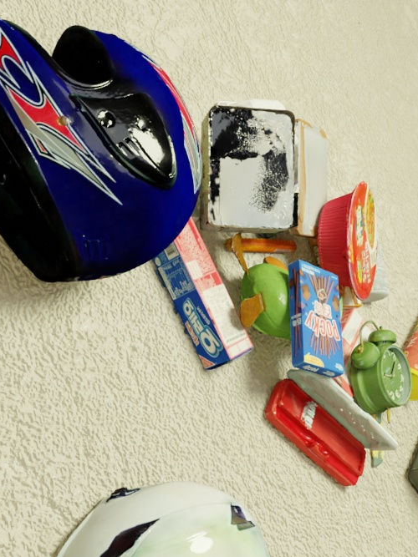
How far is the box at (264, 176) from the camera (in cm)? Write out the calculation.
Opposite edges: (261, 99), (261, 233)
True span ≈ 20.3 cm
Apparent span = 233 - 99 = 134 px
Focal length ≈ 770 px
Depth = focal length × true span / apparent span = 770 × 20.3 / 134 = 116.6 cm
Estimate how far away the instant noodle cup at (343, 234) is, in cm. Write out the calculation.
Opposite edges: (358, 183), (363, 301)
True span ≈ 19.2 cm
Apparent span = √((363 - 358)² + (301 - 183)²) = 118 px
Depth = focal length × true span / apparent span = 770 × 19.2 / 118 = 125.3 cm
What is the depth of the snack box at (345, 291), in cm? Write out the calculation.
Opposite edges: (308, 240), (357, 308)
True span ≈ 14.4 cm
Apparent span = √((357 - 308)² + (308 - 240)²) = 84 px
Depth = focal length × true span / apparent span = 770 × 14.4 / 84 = 132.0 cm
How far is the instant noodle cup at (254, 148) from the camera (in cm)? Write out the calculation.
Opposite edges: (255, 100), (254, 210)
True span ≈ 18.4 cm
Apparent span = √((255 - 254)² + (210 - 100)²) = 110 px
Depth = focal length × true span / apparent span = 770 × 18.4 / 110 = 128.8 cm
